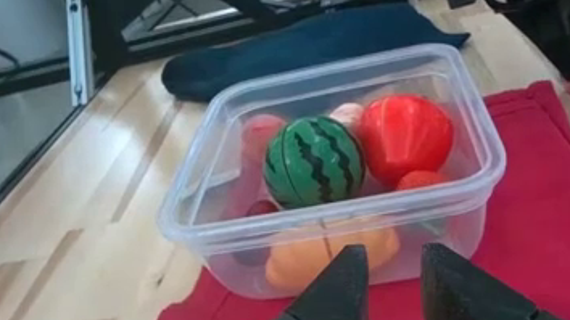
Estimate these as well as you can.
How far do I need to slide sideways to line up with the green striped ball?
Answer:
left 1.1 inches
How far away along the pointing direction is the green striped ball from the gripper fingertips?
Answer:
7.3 inches
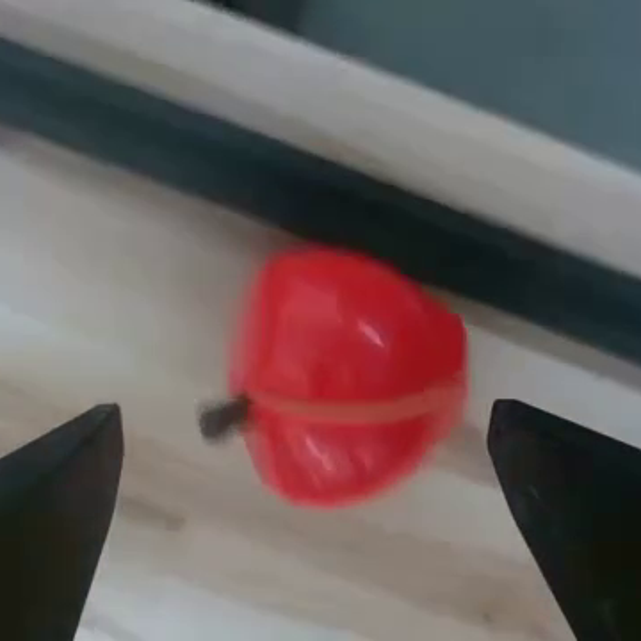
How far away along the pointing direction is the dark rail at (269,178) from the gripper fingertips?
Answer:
2.1 inches
